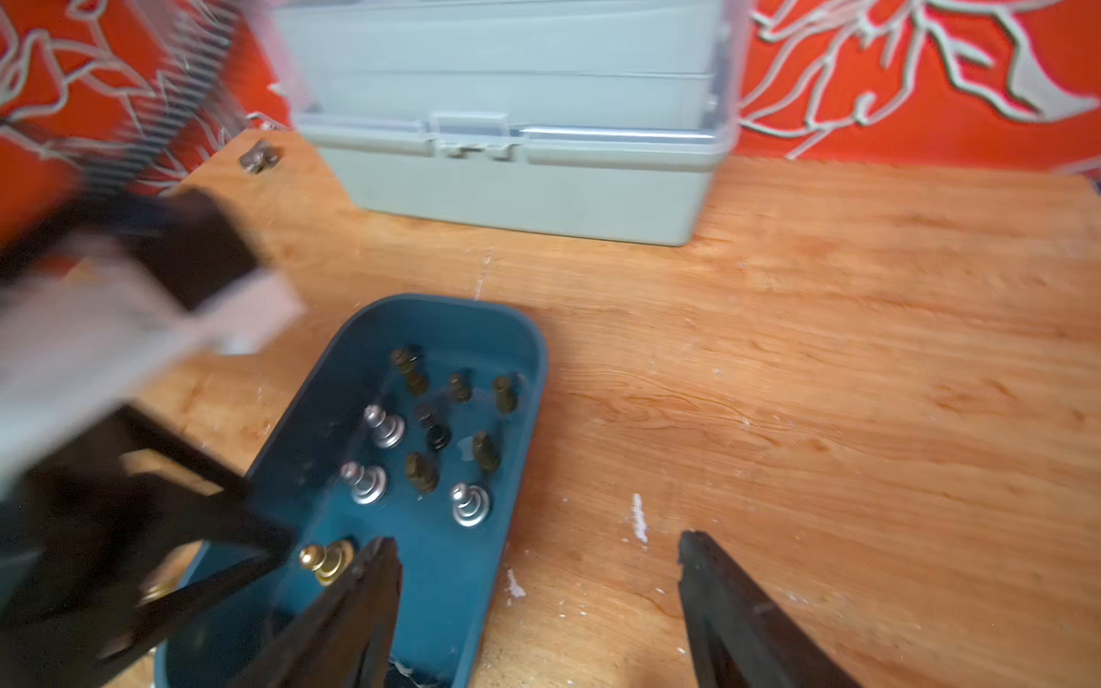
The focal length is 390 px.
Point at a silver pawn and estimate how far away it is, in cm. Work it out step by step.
Position in the image: (387, 426)
Opposite edges: (377, 405), (394, 445)
Apparent span = √((394 − 377)² + (445 − 405)²) = 43 px
Actual span ≈ 3.4 cm
Depth = focal length × actual span / apparent span = 390 × 3.4 / 43 = 30.8 cm
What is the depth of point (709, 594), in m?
0.082
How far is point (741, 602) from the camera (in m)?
0.070
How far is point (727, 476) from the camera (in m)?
0.265
